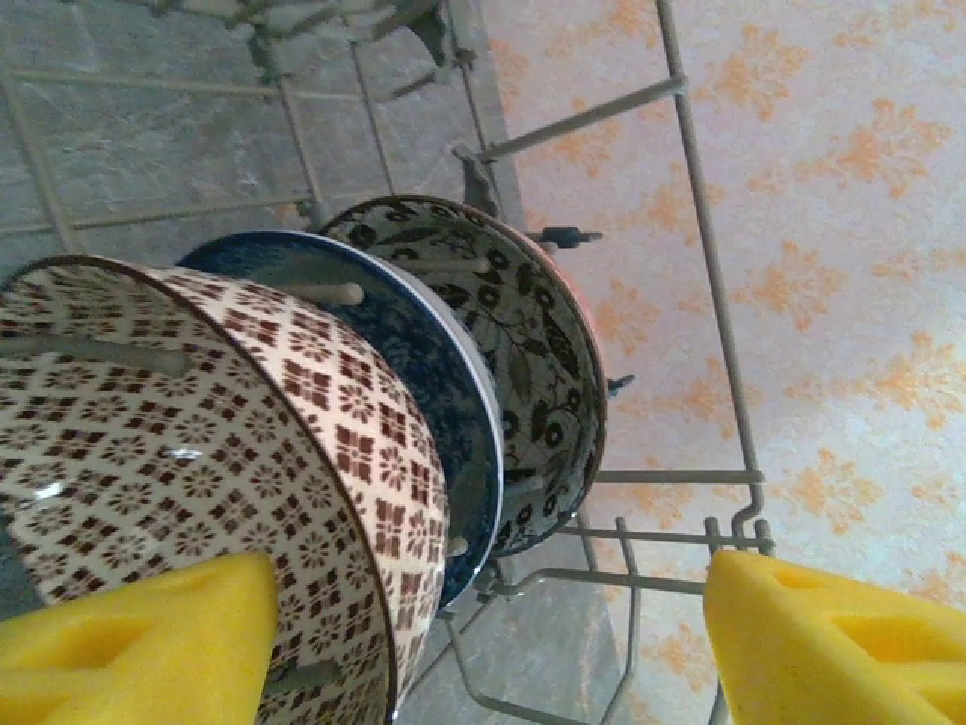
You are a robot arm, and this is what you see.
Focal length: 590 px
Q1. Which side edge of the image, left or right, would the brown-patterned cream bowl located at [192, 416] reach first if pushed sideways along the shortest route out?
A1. Left

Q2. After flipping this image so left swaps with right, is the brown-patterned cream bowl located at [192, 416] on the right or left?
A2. Right

